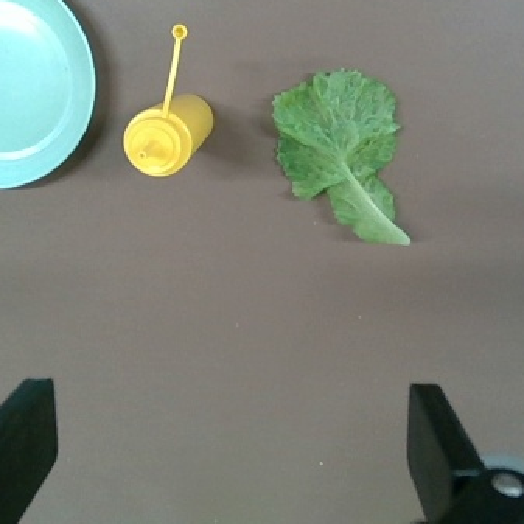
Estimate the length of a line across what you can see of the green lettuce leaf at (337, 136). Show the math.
Actual size ~ 13.8 cm
Edge pixels: (331, 72), (346, 224)
Apparent size = sqrt((346 - 331)**2 + (224 - 72)**2) = 153 px
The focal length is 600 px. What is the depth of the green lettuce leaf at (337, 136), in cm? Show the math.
Depth = focal length * actual size / apparent size = 600 * 13.8 / 153 = 54.1 cm
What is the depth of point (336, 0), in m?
0.531
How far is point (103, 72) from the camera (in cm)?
54.6
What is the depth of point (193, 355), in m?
0.603
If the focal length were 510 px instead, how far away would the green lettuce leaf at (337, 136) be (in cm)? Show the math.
Depth = focal length * actual size / apparent size = 510 * 13.8 / 153 = 46.0 cm
